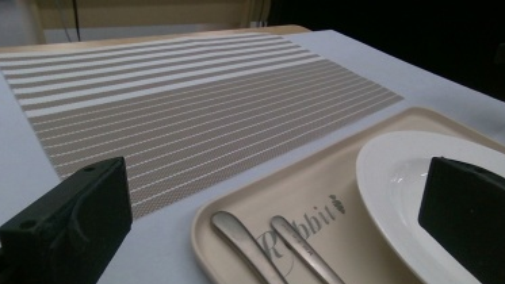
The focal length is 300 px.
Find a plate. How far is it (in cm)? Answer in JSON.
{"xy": [396, 154], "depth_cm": 27.0}
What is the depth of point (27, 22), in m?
1.35
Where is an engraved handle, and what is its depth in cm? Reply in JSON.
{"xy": [226, 222], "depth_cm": 20.0}
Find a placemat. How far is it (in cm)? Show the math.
Pixel: (194, 104)
Opposite edges: (40, 138), (384, 107)
Size in the image = sqrt((384 - 40)**2 + (138 - 107)**2) = 345 px
Physical size ~ 40.5 cm
Distance from the camera = focal length * physical size / size in the image = 300 * 40.5 / 345 = 35.2 cm
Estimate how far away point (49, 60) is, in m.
0.35
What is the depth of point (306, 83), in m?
0.43
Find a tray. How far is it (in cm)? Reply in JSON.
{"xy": [308, 192], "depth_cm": 24.5}
